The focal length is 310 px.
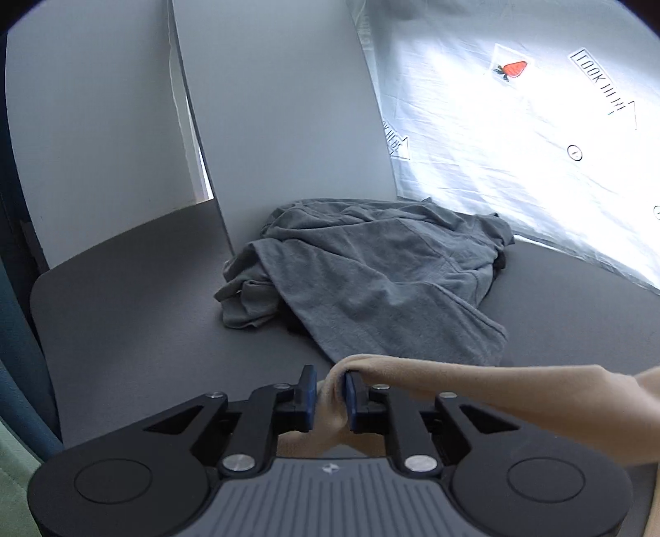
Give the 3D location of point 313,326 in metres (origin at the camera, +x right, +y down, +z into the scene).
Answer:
(-0.017, 0.027, 0.323)

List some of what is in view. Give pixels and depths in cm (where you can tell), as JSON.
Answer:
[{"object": "pale upright panel", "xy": [280, 115], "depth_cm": 42.3}, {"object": "beige sleeve", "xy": [474, 386]}, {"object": "white printed sheet", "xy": [536, 144], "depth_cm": 40.9}, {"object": "crumpled grey garment", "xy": [371, 272], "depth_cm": 33.8}]

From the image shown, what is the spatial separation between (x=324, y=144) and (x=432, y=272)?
31.1 cm

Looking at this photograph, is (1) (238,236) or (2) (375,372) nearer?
(2) (375,372)

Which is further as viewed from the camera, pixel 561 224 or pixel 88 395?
pixel 561 224

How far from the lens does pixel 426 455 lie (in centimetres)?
6.3

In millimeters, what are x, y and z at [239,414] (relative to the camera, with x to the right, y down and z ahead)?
(-28, 35, 87)

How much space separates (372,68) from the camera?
0.52 metres

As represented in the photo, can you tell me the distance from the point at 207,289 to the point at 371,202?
0.973 feet

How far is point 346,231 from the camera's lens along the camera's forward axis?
0.36 meters

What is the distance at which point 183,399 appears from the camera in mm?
279

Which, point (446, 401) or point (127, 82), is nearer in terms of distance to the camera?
point (446, 401)

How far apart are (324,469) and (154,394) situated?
0.30 metres

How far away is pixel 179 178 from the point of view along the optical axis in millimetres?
426

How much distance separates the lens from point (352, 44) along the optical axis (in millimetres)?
477

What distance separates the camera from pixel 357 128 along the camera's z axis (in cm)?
53.3

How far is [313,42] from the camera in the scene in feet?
1.39

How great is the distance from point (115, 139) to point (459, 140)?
1.998 feet
